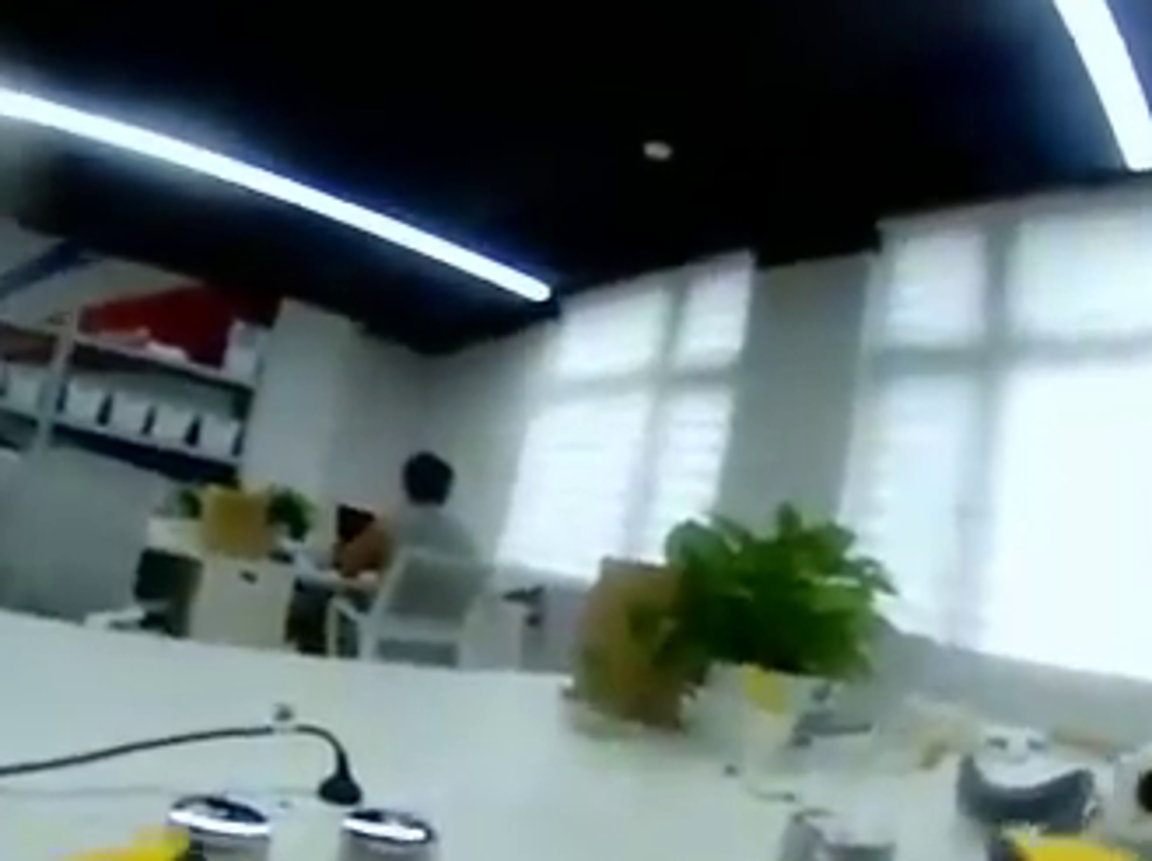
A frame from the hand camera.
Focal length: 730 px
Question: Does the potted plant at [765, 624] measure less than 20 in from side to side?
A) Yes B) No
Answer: A

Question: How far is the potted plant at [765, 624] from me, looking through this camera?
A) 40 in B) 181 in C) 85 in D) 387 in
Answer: A

